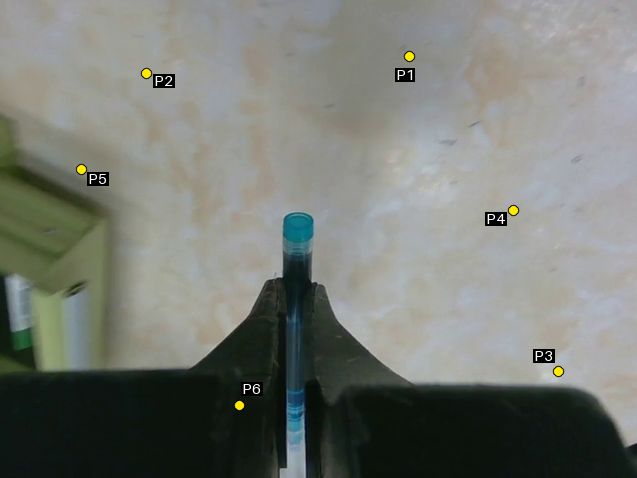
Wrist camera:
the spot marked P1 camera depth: 0.16 m.
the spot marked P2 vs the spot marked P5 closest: The spot marked P2.
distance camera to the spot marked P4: 0.18 m.
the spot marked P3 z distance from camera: 0.23 m.
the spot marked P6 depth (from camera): 0.04 m.
